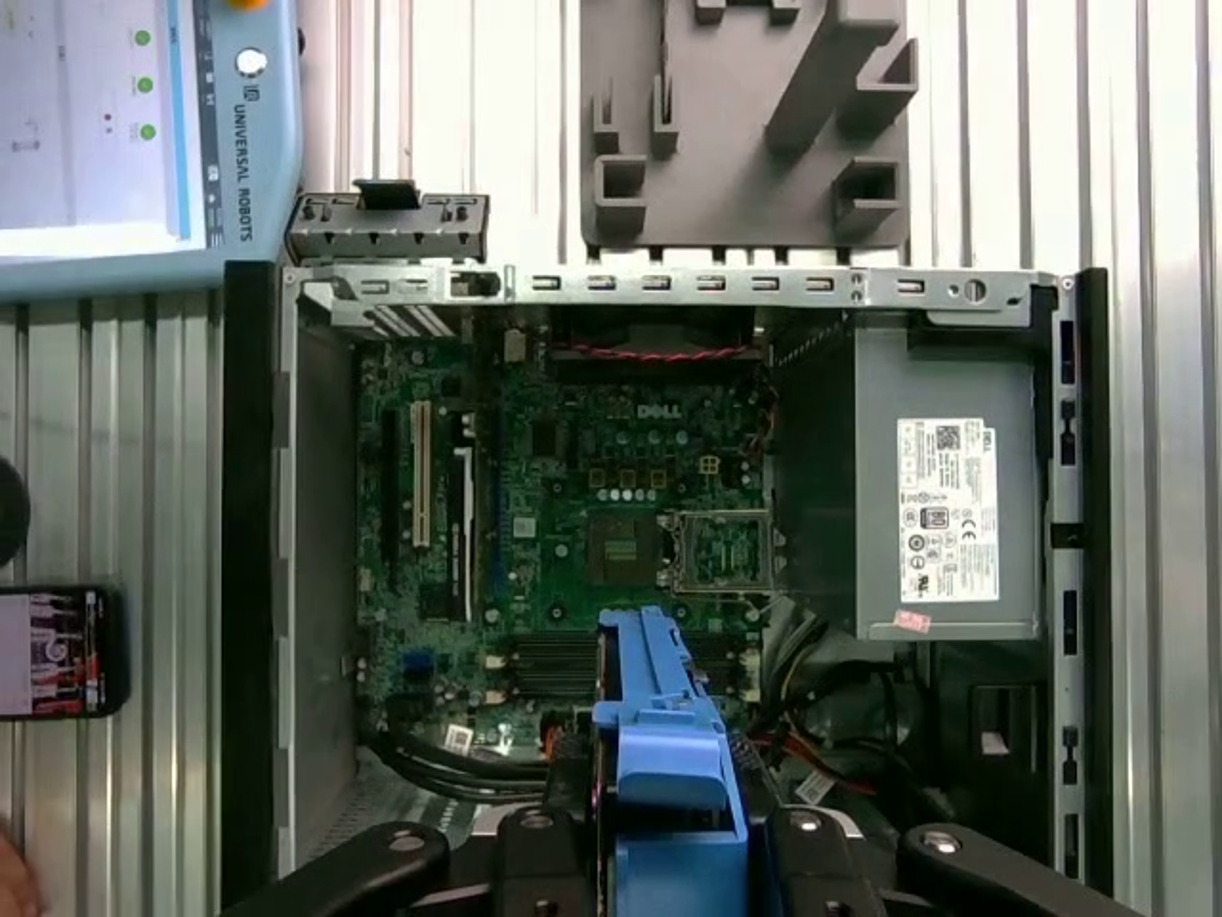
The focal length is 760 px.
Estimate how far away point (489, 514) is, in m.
0.421
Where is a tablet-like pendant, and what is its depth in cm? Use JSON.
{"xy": [117, 136], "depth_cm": 44.0}
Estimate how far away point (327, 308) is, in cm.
34.6
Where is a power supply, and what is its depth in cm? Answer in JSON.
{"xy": [944, 509], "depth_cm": 31.8}
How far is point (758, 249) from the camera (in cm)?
47.5
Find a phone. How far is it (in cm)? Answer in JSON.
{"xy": [56, 650], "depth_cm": 45.0}
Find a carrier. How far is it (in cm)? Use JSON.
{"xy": [665, 734], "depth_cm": 13.0}
